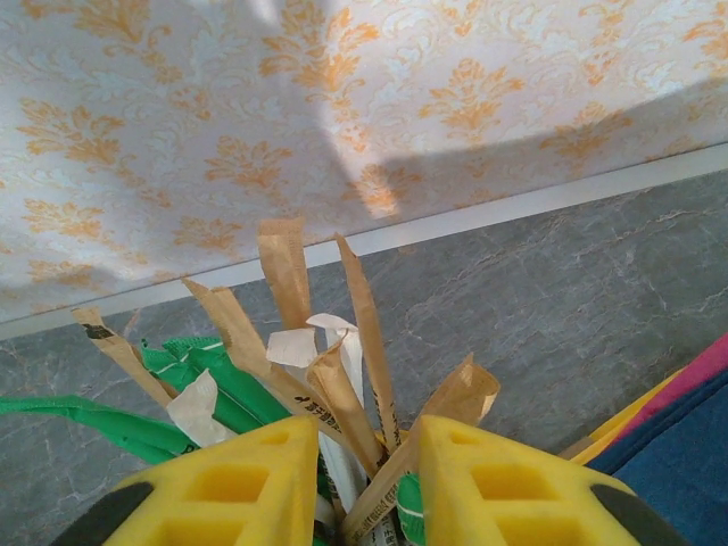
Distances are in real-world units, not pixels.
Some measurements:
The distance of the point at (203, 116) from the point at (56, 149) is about 0.088 meters.
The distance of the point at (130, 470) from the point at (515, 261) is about 0.331 meters.
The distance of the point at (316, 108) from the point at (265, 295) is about 0.168 meters.
